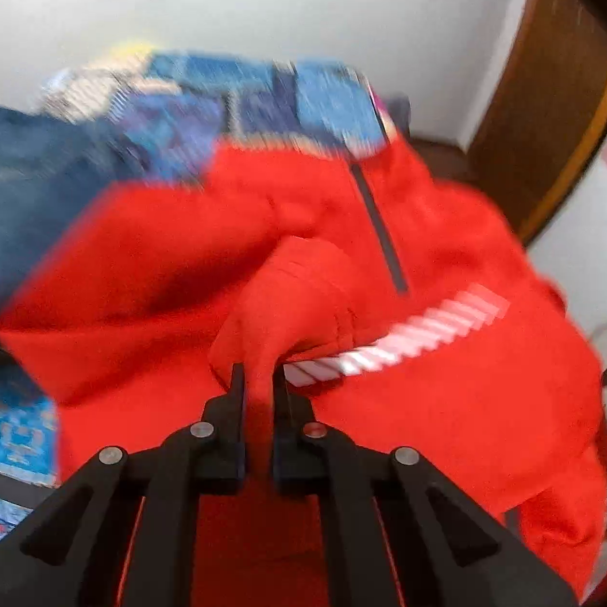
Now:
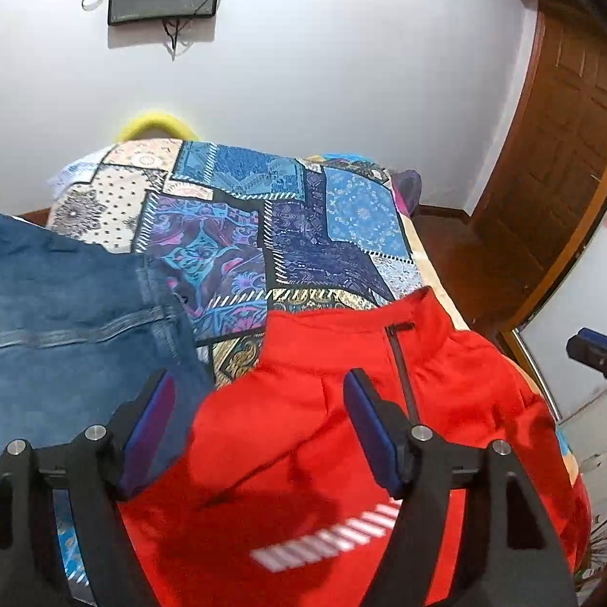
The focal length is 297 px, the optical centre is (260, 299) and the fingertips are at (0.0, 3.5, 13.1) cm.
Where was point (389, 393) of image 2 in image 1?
[355, 222]
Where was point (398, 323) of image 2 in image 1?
[363, 162]
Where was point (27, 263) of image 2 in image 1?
out of view
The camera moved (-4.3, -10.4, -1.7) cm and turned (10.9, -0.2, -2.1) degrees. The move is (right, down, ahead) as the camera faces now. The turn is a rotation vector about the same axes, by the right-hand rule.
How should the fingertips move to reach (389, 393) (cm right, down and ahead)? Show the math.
In image 1: (355, 222)
Lens distortion: too large to triangulate
Depth by eye ≈ 25.2 cm
Right of the camera ≈ 12.3 cm
Down from the camera ≈ 8.9 cm
Offset = (right, down, depth) - fingertips = (12.3, 8.9, 25.2) - (0.0, 3.5, 13.1) = (12.3, 5.4, 12.1) cm
Is that point where the fingertips would close? no
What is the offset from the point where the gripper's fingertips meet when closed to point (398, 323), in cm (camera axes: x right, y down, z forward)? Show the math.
In image 1: (363, 162)
Lens distortion: too large to triangulate
Depth by eye ≈ 28.8 cm
Right of the camera ≈ 14.6 cm
Down from the camera ≈ 2.5 cm
Offset = (right, down, depth) - fingertips = (14.6, 2.5, 28.8) - (0.0, 3.5, 13.1) = (14.6, -1.0, 15.7) cm
Is that point where the fingertips would close? no
